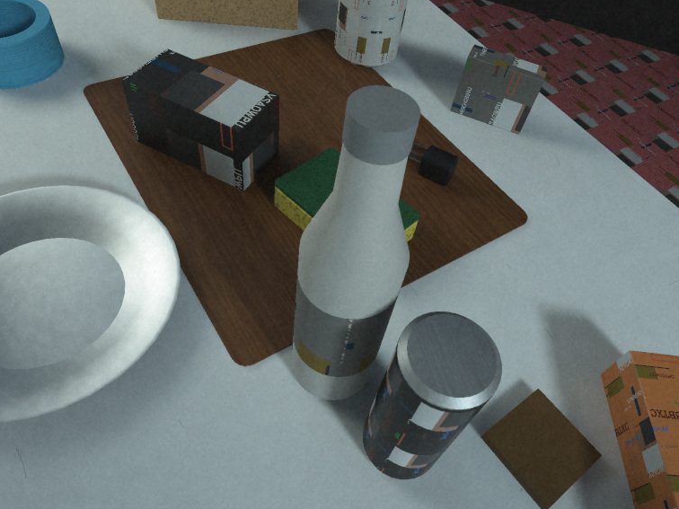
> Tell me the distance from the camera to the box at x=498, y=89. Measure in centimetres. Digits only.
55.3
> Now determine: the can at x=429, y=392 or the charger at x=435, y=163, which is farther from the camera?
charger
> What's the camera depth reading for the tile at x=541, y=449? Measure in centimetres. Digits only.
35.9
> what is distance of point x=22, y=138 to the camera
Measure in centimetres. Digits only.
50.0
> Say the depth of point x=515, y=78. Measure in centimetres. Digits only.
53.7
> which is nearer, point x=634, y=469 or point x=126, y=281
point x=634, y=469
> depth from camera for point x=630, y=396
Measure in centimetres. Digits only.
36.8
> Is point x=468, y=162 nearer than 97 cm to the camera or not? Write 1 for yes and 0 for no.
1
